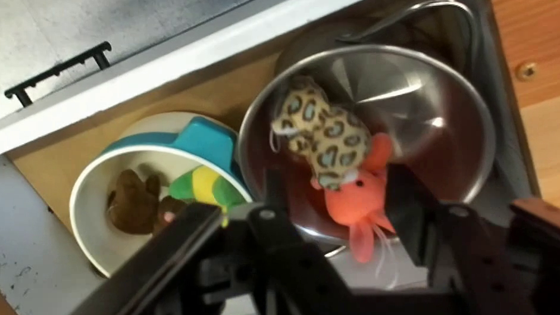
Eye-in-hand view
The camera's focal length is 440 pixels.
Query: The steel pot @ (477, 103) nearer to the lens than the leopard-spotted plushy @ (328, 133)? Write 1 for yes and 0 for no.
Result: 1
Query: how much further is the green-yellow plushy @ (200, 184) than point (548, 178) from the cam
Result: It's 101 millimetres deeper.
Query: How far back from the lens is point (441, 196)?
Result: Estimated at 251 millimetres.
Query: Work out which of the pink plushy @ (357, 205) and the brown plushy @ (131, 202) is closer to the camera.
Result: The pink plushy, I think.
